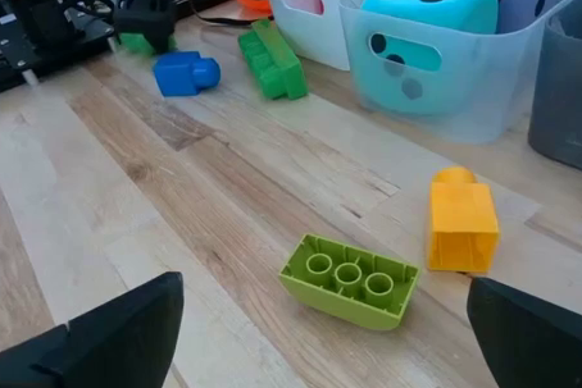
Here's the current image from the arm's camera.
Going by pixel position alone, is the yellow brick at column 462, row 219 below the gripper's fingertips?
no
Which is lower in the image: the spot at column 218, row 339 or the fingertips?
the spot at column 218, row 339
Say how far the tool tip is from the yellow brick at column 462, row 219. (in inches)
approx. 5 in
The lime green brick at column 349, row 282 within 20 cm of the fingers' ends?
yes
